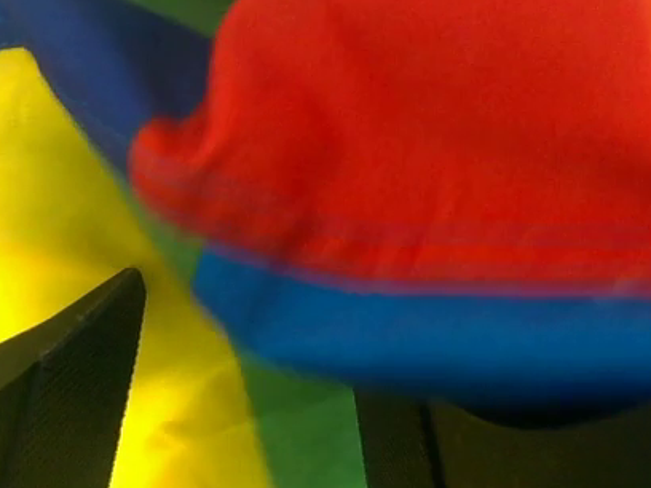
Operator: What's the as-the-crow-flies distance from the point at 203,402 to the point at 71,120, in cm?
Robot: Close to 7.5 cm.
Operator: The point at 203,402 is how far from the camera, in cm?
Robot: Its depth is about 15.5 cm.
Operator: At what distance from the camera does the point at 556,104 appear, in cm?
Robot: Looks like 11.3 cm.
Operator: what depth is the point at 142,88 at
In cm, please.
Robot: 11.9 cm from the camera.
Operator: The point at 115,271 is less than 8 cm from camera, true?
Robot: No.
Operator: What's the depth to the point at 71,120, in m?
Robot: Approximately 0.126 m.
